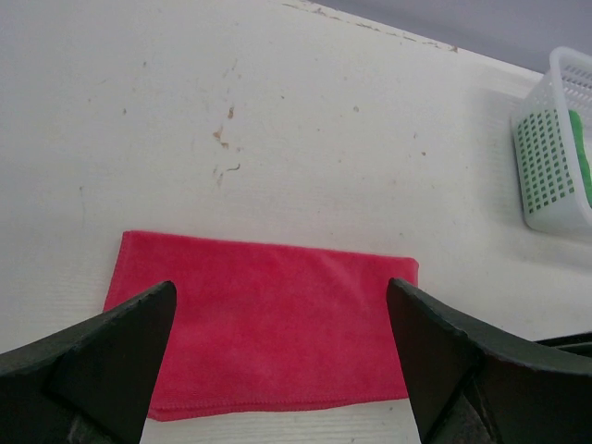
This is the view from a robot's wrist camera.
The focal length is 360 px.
**In the direction the gripper is pointing, how far off is the towel near column 282, row 327? I need it in cm. Format: JSON**
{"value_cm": 7.4}

